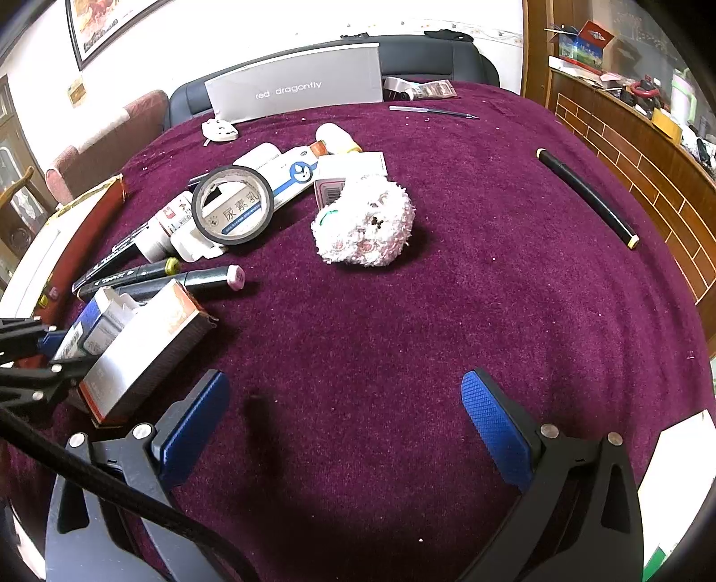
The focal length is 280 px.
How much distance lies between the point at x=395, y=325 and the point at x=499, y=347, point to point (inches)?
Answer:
2.2 in
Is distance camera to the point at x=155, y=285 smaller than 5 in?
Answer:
no
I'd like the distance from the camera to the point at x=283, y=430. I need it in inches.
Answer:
4.4 in
